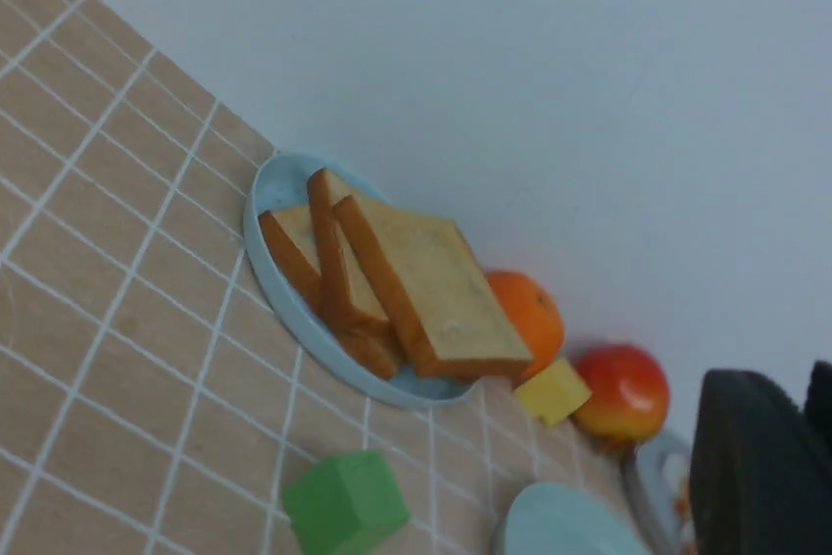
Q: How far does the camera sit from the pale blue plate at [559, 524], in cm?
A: 53.1 centimetres
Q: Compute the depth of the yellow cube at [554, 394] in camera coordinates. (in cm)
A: 60.8 centimetres
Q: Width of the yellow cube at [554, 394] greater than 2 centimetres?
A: yes
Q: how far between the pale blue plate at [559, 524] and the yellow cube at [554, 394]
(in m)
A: 0.098 metres
